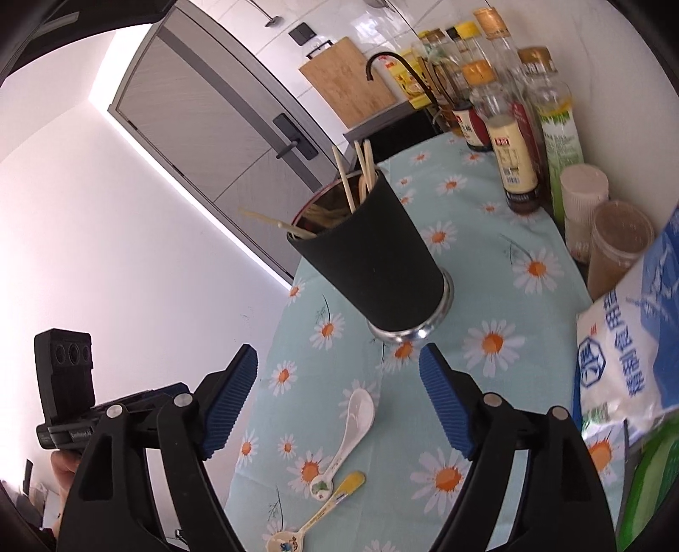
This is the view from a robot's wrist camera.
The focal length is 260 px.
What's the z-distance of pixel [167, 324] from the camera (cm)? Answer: 120.6 cm
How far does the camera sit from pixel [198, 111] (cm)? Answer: 101.2 cm
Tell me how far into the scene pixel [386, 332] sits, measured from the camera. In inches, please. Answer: 11.8 in
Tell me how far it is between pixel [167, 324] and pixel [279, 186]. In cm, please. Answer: 98.9 cm
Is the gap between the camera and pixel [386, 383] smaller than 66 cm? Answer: Yes
